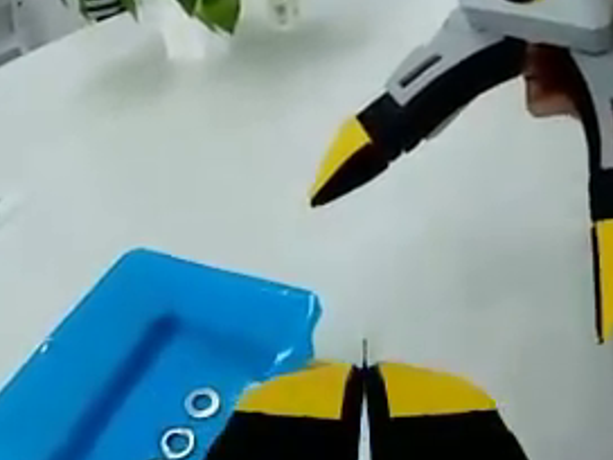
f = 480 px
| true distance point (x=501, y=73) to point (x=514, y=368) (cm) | 16.1 |
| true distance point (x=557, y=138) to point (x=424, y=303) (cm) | 27.5 |
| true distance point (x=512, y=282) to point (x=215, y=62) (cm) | 59.8 |
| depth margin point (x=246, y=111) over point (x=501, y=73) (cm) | 34.0 |
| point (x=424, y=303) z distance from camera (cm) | 29.1 |
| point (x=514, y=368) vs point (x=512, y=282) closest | point (x=514, y=368) |
